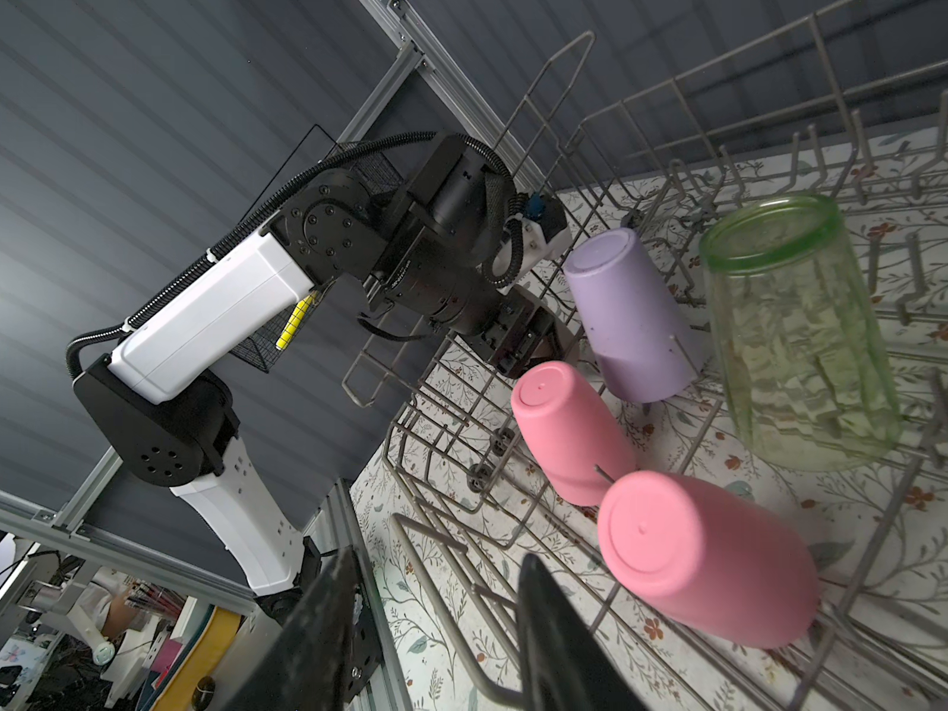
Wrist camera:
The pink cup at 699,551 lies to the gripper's right.
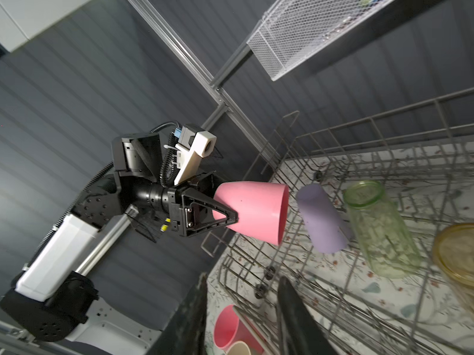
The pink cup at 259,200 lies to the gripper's right.
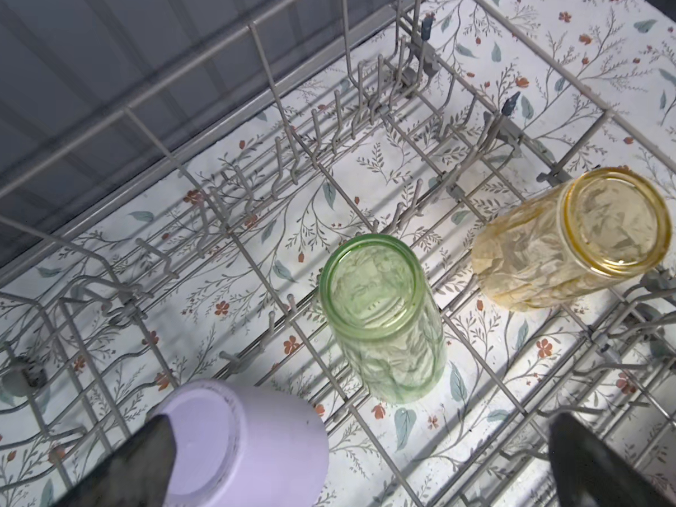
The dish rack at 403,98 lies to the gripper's right.
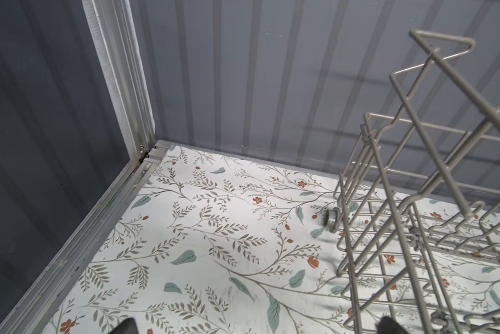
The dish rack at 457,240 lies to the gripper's right.
